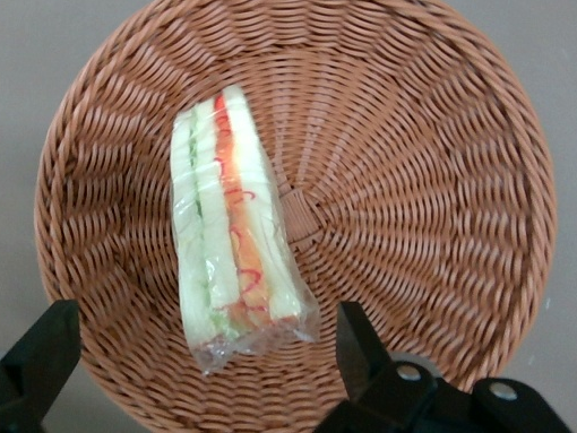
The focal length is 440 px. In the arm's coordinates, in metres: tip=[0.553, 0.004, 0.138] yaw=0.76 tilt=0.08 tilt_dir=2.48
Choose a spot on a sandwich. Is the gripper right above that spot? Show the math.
Sandwich: pixel (232, 230)
Spot straight below the gripper: (215, 289)
Gap right in the image ≈ 0.007 m
Gap up in the image ≈ 0.021 m
Image right, in the arm's axes = (cos(yaw), sin(yaw)) = (cos(0.76), sin(0.76)) = (0.725, 0.689)
Image up, in the arm's axes = (-sin(yaw), cos(yaw)) = (-0.689, 0.725)
Move = gap right · image right + gap up · image up = 0.007 · (0.725, 0.689) + 0.021 · (-0.689, 0.725) = (-0.009, 0.020) m
Target = tip + move = (0.553, 0.004) + (-0.009, 0.020) = (0.544, 0.024) m
Length of the move = √((-0.009)² + 0.020²) = 0.022 m
Lined up (within 0.02 m)? 0.022 ≥ 0.02, so no
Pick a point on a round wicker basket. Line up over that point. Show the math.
Round wicker basket: pixel (422, 117)
Spot straight below the gripper: (215, 289)
Gap right in the image ≈ 0.127 m
Gap up in the image ≈ 0.073 m
Image right, in the arm's axes = (cos(yaw), sin(yaw)) = (cos(0.76), sin(0.76)) = (0.725, 0.689)
Image up, in the arm's axes = (-sin(yaw), cos(yaw)) = (-0.689, 0.725)
Move = gap right · image right + gap up · image up = 0.127 · (0.725, 0.689) + 0.073 · (-0.689, 0.725) = (0.042, 0.140) m
Target = tip + move = (0.553, 0.004) + (0.042, 0.140) = (0.595, 0.144) m
Length of the move = √(0.042² + 0.140²) = 0.146 m
Lined up before the move (within 0.02 m)? 0.146 ≥ 0.02, so no
